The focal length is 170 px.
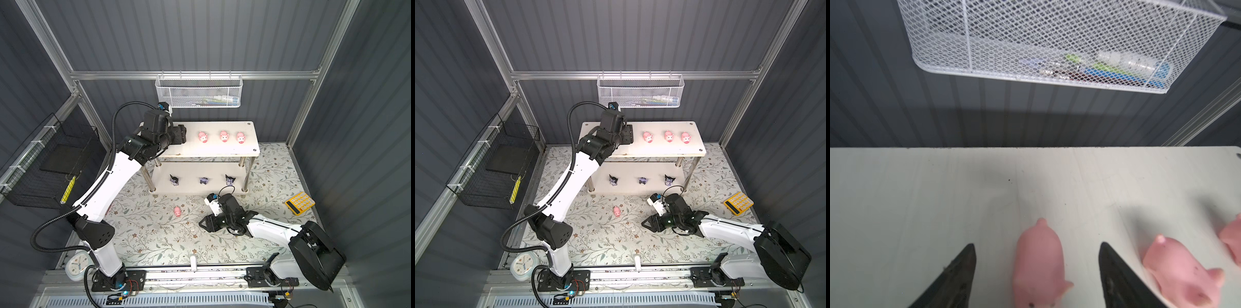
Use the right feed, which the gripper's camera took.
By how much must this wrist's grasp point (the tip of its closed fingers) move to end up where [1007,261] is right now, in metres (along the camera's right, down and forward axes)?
(-0.019, 0.017, 0.023)

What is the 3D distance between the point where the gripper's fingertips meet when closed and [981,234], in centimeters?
4.9

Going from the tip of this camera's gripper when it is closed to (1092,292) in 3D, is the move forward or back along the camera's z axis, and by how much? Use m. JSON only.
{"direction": "forward", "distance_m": 0.022}

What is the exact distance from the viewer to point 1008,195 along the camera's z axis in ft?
0.47

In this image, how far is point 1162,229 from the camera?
0.15m

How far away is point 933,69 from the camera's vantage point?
208mm

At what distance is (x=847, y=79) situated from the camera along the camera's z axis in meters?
0.32

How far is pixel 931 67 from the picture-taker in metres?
0.21

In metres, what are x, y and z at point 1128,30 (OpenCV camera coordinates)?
(0.130, -0.160, 0.240)

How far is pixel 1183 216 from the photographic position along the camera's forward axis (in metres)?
0.16

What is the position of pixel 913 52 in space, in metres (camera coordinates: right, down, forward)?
(-0.142, -0.111, 0.203)

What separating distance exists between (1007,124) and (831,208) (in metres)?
0.38

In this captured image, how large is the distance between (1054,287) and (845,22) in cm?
42.3

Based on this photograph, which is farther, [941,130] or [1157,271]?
[941,130]

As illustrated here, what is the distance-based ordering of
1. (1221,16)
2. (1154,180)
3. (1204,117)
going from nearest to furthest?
(1154,180)
(1221,16)
(1204,117)

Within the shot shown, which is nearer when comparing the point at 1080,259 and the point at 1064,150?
the point at 1080,259

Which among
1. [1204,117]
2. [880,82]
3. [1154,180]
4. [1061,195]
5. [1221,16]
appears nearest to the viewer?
[1061,195]

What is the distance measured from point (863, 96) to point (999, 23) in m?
0.34

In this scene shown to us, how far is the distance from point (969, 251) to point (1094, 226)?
9.9 centimetres

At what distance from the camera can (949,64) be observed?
20.8 centimetres

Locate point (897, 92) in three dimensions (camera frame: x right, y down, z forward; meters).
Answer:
(-0.282, -0.118, 0.357)

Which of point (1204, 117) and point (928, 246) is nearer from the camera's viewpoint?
point (928, 246)

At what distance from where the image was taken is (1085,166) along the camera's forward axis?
0.575 ft

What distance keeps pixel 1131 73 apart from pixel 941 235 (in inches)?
12.74

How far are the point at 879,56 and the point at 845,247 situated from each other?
328 mm

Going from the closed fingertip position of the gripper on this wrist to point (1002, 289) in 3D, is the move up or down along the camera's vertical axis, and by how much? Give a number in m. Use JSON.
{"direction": "down", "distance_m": 0.028}

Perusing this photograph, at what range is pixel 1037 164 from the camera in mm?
166
